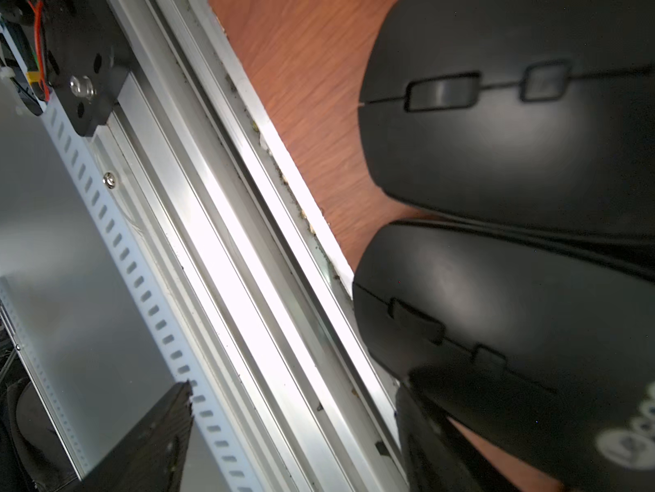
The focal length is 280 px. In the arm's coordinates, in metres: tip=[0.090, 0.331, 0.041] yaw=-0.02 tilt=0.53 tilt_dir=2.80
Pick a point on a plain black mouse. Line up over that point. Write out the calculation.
Plain black mouse: pixel (511, 127)
Spot straight below the gripper: (340, 335)
Gap right in the picture: about 0.045 m
Gap up in the picture: about 0.081 m
Picture right, in the arm's axes = (cos(yaw), sin(yaw)) = (cos(-0.02), sin(-0.02)) = (1.000, -0.020)
Picture up, in the arm's axes = (-sin(yaw), cos(yaw)) = (0.020, 1.000)
Move = gap right * picture right + gap up * picture up = 0.045 * (1.000, -0.020) + 0.081 * (0.020, 1.000) = (0.047, 0.080) m
Goal = tip + move = (0.090, 0.331) + (0.047, 0.080) = (0.137, 0.411) m
Distance to move = sqrt(0.047^2 + 0.080^2) = 0.093 m
Lined up before moving (within 0.02 m)? 0.093 >= 0.02, so no
